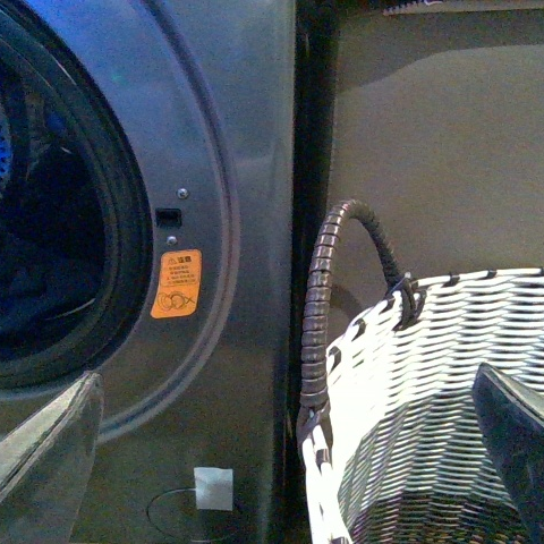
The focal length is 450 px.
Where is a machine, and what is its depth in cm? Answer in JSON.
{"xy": [239, 136], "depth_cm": 29.4}
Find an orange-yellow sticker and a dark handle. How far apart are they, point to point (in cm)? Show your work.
Orange-yellow sticker: at (177, 283), depth: about 35.5 cm
Dark handle: at (324, 283), depth: about 20.5 cm
Offset in the image plane: about 8.8 cm
Depth offset = 35.5 - 20.5 = 15.0 cm
Distance = sqrt(offset in the image plane^2 + depth offset^2) = sqrt(8.8^2 + 15.0^2) = 17.4 cm
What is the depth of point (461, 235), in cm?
34.0
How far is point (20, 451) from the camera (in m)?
0.072
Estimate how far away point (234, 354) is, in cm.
38.7
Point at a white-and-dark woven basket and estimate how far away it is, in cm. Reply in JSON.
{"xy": [467, 362], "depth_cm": 37.9}
